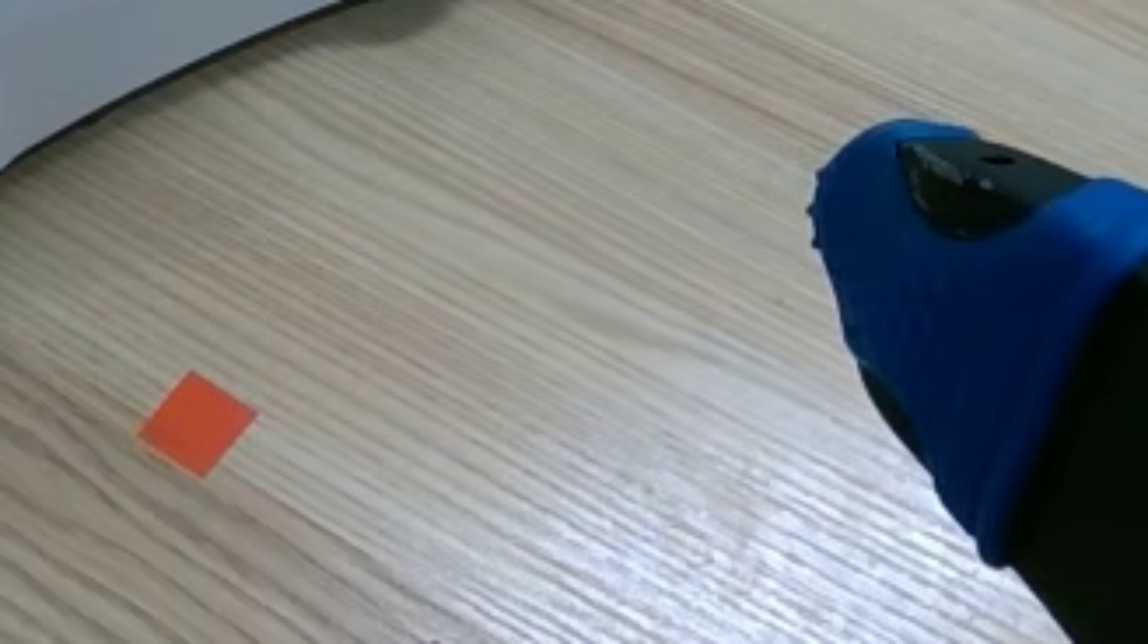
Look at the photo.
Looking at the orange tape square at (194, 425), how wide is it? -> About 0.020 m
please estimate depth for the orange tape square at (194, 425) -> About 0.310 m
